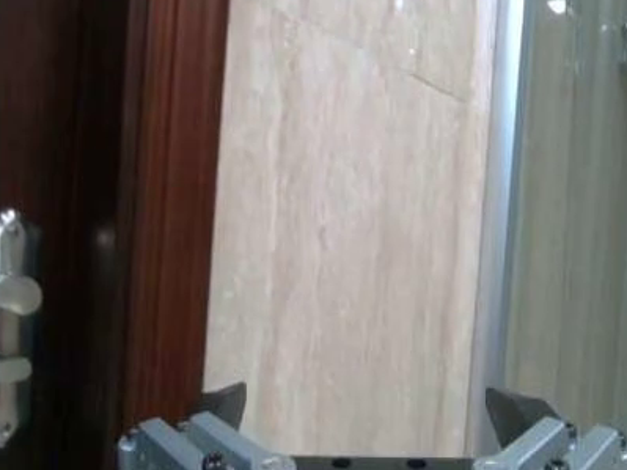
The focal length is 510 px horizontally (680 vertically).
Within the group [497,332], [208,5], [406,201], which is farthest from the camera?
[497,332]

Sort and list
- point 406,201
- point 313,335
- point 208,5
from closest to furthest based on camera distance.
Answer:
point 208,5
point 313,335
point 406,201

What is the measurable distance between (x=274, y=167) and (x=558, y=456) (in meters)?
0.395

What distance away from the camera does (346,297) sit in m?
0.586

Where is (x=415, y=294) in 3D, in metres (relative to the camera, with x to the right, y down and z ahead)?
(0.136, 0.059, 0.675)

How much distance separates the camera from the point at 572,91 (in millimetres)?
728

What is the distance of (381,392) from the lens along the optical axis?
64.3 centimetres

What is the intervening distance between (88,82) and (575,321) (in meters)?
0.647

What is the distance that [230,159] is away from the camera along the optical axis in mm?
470

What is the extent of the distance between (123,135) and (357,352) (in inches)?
12.66

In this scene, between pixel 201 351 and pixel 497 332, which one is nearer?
pixel 201 351

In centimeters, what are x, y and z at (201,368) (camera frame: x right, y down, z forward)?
(-9.4, 8.4, 43.9)

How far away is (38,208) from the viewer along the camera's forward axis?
46.0 centimetres

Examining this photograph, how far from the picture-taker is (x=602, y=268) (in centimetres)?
68.4

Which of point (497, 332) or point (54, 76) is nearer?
point (54, 76)

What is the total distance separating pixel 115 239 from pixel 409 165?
0.366 m

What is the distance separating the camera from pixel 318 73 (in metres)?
0.532

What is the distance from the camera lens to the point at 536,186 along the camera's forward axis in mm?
757

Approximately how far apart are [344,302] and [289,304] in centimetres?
8.1

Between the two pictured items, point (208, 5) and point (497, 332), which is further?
point (497, 332)

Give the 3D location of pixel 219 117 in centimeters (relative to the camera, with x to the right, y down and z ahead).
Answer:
(-7.9, -7.4, 43.5)

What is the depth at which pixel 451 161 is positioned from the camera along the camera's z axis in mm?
714

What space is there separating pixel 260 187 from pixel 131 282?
13.7cm
